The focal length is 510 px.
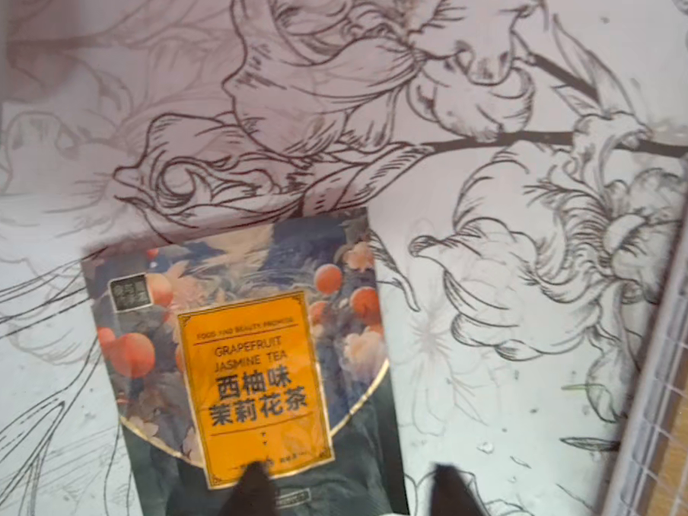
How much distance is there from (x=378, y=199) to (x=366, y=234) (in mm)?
11

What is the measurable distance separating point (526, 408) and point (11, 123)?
0.169 meters

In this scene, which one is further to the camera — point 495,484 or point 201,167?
point 495,484

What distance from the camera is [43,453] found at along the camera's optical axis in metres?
0.151

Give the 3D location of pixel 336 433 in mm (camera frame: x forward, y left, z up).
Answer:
(157, 2, -48)

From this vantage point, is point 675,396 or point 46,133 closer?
point 46,133

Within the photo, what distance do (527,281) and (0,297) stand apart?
0.150 meters

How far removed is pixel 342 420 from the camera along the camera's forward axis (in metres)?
0.157

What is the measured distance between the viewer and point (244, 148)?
141 mm

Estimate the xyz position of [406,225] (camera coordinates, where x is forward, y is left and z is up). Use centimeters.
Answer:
(15.2, -1.8, 1.0)

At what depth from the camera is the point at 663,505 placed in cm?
16.4

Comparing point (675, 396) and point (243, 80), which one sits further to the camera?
point (675, 396)

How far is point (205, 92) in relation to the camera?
0.449 ft

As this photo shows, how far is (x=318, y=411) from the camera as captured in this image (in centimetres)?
15.5

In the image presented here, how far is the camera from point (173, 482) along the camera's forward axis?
6.11 inches

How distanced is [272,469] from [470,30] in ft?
0.435

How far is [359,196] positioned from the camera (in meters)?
0.148
